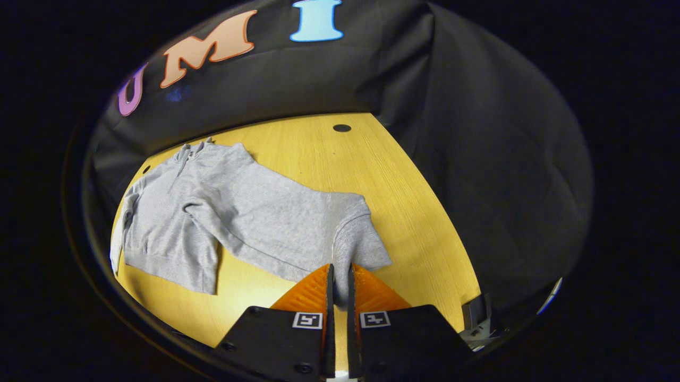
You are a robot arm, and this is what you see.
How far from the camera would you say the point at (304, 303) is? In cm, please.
Its depth is about 7.9cm.

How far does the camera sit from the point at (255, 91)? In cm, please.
About 42.2cm from the camera.

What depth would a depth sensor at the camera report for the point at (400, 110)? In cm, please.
It's 59.8cm away.

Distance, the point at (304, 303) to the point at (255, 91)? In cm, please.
It comes to 64.2cm.

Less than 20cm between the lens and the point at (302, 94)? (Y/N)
N

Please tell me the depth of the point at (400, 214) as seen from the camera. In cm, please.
About 29.7cm.

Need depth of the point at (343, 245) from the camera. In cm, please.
The depth is 15.0cm.

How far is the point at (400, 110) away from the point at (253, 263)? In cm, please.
Estimated: 75.2cm.

